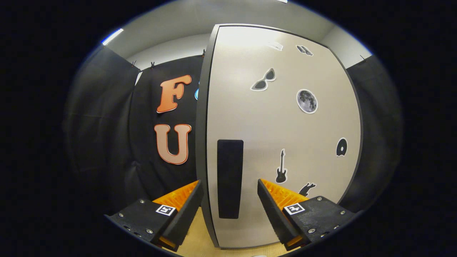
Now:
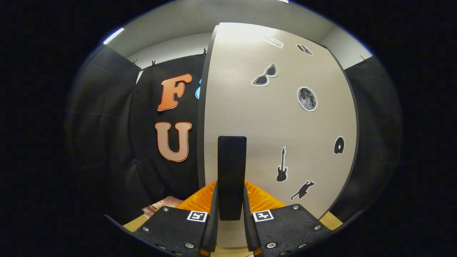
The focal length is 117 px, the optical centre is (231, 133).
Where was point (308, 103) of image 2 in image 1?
[308, 105]
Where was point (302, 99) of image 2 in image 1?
[302, 102]
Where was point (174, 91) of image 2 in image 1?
[174, 93]
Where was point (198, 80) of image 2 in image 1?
[197, 82]
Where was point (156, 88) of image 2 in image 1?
[155, 90]
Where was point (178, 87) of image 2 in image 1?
[177, 88]
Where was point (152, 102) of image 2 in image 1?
[152, 103]
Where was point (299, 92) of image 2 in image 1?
[298, 95]
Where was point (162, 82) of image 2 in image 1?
[162, 84]
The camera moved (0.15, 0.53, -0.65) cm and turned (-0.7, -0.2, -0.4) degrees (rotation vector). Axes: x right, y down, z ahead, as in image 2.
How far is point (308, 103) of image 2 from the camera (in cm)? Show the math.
Match in image 1: (308, 105)
Lens distortion: too large to triangulate
Estimated depth ≈ 17.1 cm
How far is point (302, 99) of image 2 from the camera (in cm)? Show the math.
Match in image 1: (302, 102)
Lens distortion: too large to triangulate
Estimated depth ≈ 17.1 cm
